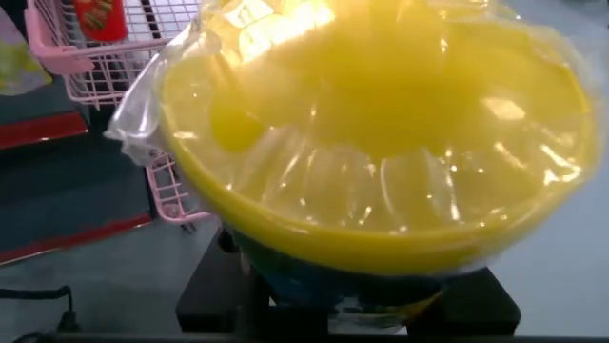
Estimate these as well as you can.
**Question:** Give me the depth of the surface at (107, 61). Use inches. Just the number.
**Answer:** 14

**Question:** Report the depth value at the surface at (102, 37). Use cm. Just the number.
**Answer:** 49

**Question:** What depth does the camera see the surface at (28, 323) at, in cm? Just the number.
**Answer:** 80

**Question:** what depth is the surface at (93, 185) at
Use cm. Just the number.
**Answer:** 88

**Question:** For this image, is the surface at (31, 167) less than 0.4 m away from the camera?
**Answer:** no

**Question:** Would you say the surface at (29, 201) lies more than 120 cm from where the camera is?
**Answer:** no

